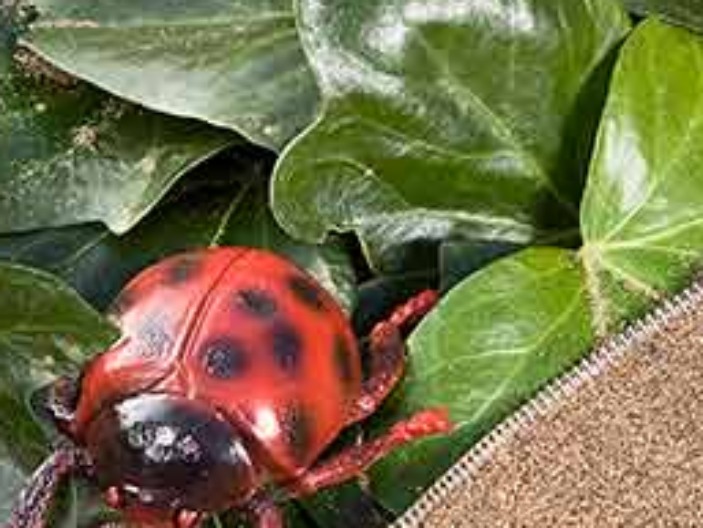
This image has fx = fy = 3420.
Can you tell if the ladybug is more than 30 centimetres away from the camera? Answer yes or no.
yes
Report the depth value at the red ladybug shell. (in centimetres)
61.9 centimetres
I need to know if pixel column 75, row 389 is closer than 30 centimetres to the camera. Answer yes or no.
no
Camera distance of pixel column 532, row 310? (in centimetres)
66.6 centimetres
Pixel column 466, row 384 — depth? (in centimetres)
66.2 centimetres
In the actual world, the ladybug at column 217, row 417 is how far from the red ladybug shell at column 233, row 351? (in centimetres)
1.3 centimetres
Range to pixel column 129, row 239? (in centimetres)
69.8 centimetres
